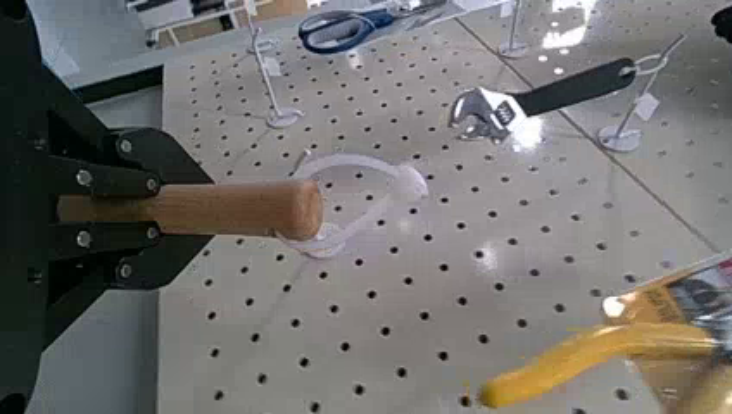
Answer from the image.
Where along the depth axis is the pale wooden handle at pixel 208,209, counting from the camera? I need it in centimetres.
10.8
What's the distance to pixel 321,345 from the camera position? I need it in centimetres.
25.3
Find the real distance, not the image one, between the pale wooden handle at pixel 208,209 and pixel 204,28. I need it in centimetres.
501.9
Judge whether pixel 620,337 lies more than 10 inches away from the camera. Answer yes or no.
No
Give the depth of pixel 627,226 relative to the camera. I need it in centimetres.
28.5
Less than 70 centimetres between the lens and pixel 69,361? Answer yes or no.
Yes
